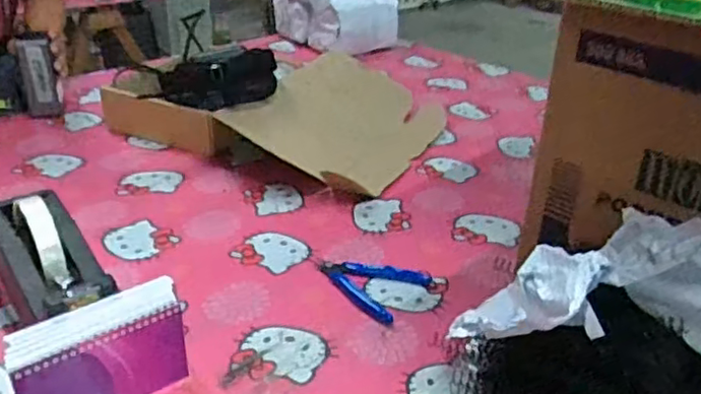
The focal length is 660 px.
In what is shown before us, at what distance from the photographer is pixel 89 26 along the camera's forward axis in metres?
2.127

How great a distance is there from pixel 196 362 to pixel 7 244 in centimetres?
20.0

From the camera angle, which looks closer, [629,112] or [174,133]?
[629,112]

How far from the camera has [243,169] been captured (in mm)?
923

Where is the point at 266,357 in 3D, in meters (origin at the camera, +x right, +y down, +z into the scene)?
(-0.075, 0.145, 0.592)

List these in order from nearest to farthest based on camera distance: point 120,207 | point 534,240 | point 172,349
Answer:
point 172,349, point 534,240, point 120,207

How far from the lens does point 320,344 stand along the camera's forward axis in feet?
2.000

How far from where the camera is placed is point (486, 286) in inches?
27.44

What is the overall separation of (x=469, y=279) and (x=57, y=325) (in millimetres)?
408

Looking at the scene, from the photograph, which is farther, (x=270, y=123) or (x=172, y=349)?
(x=270, y=123)

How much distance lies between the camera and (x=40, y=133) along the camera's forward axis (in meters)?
1.007

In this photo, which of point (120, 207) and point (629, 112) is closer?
point (629, 112)

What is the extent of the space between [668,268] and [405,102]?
26.60 inches

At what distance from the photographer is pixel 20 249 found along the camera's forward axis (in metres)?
0.582

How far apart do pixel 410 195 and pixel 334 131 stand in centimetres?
21.4

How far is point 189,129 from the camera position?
0.949 metres

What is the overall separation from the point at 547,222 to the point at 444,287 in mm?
125

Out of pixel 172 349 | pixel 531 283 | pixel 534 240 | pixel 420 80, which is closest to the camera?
pixel 531 283

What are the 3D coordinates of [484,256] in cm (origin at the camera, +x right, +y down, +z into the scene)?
(15.2, 6.8, 75.1)

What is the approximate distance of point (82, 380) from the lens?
0.551 m

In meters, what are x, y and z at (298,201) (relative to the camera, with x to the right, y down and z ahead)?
(-0.067, 0.006, 0.847)

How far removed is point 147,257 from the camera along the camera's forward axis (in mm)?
730

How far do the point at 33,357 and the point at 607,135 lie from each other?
504 millimetres
